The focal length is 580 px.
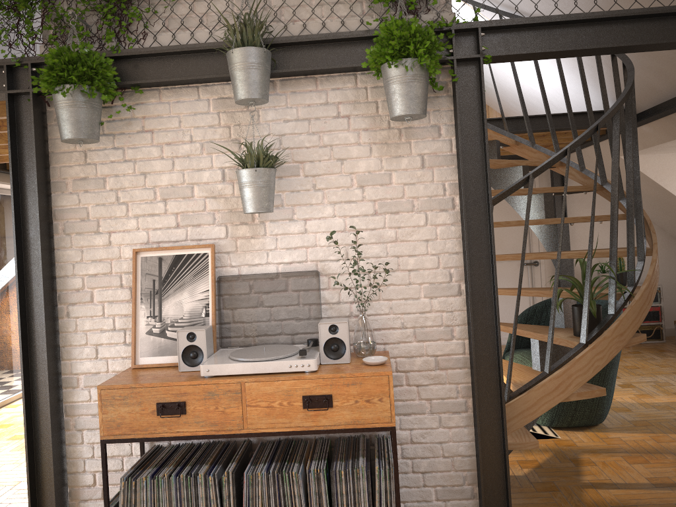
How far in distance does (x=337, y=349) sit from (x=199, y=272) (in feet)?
2.61

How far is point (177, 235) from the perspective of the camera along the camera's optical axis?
296 cm

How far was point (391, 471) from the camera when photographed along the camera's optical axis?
2.45 meters

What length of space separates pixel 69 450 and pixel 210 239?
4.24 ft

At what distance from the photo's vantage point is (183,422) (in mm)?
2483

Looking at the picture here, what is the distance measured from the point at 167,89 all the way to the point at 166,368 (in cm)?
138

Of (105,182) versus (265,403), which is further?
(105,182)

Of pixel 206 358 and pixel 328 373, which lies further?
pixel 206 358

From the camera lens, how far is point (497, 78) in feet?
21.3

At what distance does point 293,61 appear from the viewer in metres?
2.89

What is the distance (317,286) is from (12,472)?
293cm

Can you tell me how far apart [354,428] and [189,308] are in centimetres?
100

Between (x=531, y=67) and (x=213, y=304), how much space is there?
424cm

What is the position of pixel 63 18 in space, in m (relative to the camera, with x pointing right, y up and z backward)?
(-1.39, 1.06, -2.96)

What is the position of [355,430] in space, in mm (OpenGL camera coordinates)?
(73, -846, -2449)

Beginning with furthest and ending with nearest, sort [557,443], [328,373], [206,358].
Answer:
1. [557,443]
2. [206,358]
3. [328,373]

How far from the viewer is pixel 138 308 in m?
2.88

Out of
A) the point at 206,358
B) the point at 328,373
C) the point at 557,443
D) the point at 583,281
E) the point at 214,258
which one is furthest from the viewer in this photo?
the point at 557,443

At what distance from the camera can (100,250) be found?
2.98 m

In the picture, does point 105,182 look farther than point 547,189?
No

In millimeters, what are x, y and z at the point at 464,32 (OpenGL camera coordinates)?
(615, 956, -2843)

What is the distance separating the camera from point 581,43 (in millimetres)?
2822

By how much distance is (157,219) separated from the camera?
2964 millimetres
